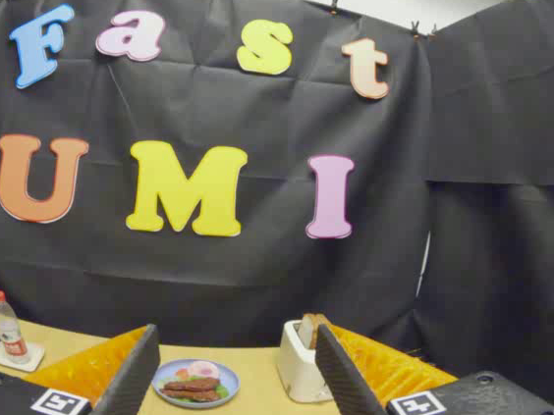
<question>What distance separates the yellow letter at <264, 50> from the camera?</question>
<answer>943 millimeters</answer>
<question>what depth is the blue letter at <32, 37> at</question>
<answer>792 millimeters</answer>
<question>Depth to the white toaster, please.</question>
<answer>548 millimeters</answer>
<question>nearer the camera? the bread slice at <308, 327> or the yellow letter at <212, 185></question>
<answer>The bread slice</answer>
